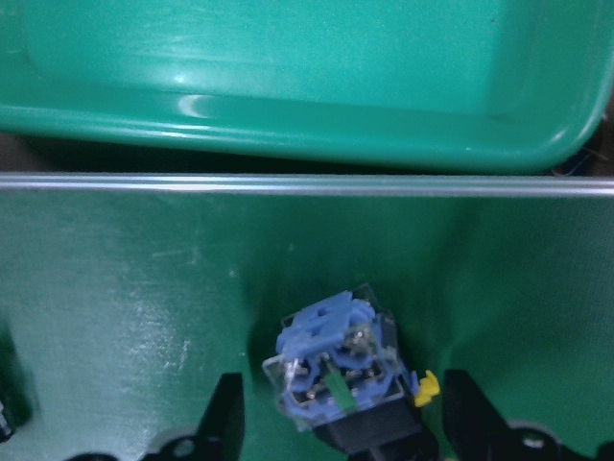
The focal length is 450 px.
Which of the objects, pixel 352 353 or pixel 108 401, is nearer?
pixel 352 353

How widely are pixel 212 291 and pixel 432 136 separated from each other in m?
0.099

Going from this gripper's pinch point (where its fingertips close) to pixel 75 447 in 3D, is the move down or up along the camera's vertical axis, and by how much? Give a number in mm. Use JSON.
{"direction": "down", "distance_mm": 21}

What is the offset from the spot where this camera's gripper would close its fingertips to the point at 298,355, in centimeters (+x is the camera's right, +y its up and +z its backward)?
(-1.5, 2.0, 2.5)

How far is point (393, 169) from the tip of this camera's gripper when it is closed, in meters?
0.085

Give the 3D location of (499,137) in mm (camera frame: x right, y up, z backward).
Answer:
(72, 35, -168)

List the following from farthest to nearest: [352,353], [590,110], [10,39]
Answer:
[10,39]
[590,110]
[352,353]

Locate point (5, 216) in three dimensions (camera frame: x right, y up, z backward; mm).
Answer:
(-95, 4, -139)

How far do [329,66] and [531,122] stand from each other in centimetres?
8.1

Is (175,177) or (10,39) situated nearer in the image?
(175,177)

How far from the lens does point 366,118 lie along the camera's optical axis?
178 mm

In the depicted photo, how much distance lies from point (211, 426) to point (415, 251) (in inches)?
2.99

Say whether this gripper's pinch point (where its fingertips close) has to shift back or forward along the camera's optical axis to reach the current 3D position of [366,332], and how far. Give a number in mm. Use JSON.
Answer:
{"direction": "back", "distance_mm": 27}

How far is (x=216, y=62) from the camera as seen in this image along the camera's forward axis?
0.606ft

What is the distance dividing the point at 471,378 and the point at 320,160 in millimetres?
93

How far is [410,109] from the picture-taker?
0.184 m

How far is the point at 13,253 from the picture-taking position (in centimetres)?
14.2

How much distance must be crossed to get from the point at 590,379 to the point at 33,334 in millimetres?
185

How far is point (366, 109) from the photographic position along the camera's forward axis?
183 millimetres

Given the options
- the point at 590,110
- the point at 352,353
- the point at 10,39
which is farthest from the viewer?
the point at 10,39

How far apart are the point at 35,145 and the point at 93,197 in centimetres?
9.4

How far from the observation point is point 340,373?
134 millimetres

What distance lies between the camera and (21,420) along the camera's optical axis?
159mm

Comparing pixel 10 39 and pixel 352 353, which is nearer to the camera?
pixel 352 353

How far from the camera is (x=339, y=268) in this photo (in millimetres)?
139

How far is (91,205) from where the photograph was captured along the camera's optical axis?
13.8cm

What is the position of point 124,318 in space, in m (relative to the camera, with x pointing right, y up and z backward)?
(-0.061, -0.029, -0.148)
